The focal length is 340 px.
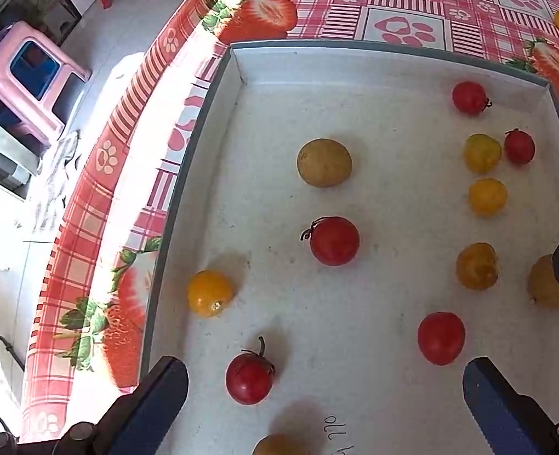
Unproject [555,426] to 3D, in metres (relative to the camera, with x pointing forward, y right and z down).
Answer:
(0.048, 0.063, 0.045)

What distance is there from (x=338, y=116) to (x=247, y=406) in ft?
0.56

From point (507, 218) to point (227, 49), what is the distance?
0.19 m

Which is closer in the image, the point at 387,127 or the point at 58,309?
the point at 58,309

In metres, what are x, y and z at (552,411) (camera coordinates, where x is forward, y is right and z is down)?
(0.113, 0.140, 0.094)

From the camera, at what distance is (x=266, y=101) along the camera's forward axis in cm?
21.3

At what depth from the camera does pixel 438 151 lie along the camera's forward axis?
178 mm

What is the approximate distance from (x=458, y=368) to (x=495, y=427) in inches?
3.05

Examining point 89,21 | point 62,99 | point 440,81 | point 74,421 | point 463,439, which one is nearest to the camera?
point 463,439

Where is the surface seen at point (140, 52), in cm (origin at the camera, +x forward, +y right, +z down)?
(118.8, -59.5, -72.9)

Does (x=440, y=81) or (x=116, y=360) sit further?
(x=440, y=81)

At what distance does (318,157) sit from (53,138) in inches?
53.04

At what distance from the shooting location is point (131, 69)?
1.15 meters

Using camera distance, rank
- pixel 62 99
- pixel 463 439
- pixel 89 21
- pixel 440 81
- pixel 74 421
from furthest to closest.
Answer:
pixel 89 21, pixel 62 99, pixel 440 81, pixel 74 421, pixel 463 439

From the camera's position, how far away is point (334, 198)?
0.585ft

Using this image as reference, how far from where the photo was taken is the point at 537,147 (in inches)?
6.53

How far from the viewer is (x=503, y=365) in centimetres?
13.1

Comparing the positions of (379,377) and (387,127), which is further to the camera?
(387,127)

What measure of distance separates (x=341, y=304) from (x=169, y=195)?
118mm

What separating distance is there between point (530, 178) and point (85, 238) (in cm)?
25.9

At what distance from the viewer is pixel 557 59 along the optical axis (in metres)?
0.20

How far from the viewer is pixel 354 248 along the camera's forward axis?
0.505 ft

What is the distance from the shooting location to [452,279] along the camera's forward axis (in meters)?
0.15
